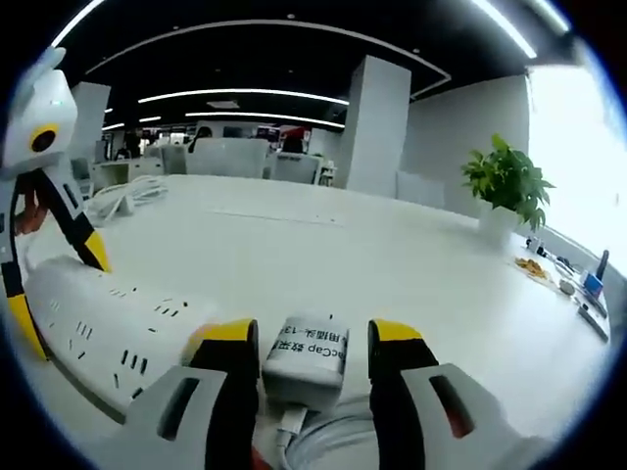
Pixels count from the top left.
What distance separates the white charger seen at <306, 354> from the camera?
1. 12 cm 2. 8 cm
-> 2. 8 cm
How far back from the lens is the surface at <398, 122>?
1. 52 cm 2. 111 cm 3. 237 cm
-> 3. 237 cm
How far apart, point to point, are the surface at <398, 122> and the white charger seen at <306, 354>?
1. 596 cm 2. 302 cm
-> 2. 302 cm
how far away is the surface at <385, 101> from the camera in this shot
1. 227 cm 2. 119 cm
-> 1. 227 cm
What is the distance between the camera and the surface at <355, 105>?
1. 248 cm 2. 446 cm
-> 1. 248 cm
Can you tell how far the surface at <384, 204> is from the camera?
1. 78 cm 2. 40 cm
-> 1. 78 cm
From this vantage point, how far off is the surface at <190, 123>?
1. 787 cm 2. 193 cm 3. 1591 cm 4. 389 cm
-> 4. 389 cm
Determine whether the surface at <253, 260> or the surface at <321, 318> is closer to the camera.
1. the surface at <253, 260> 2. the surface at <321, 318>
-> 2. the surface at <321, 318>
